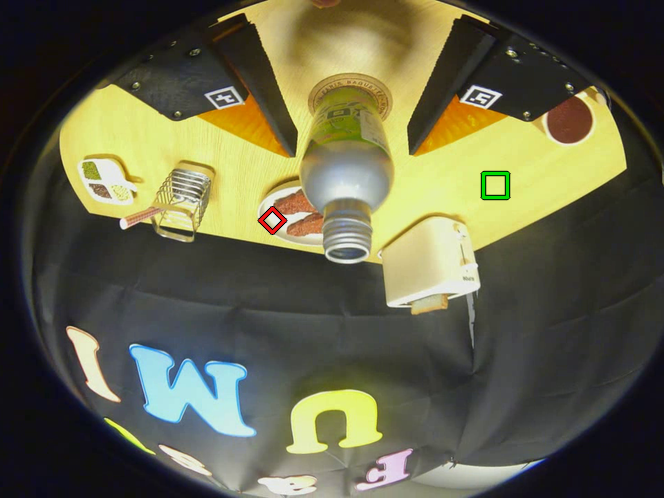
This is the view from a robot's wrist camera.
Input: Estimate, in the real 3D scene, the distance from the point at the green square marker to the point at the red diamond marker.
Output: approx. 42 centimeters
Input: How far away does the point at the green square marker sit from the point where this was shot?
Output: approx. 31 centimeters
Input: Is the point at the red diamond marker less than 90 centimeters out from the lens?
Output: yes
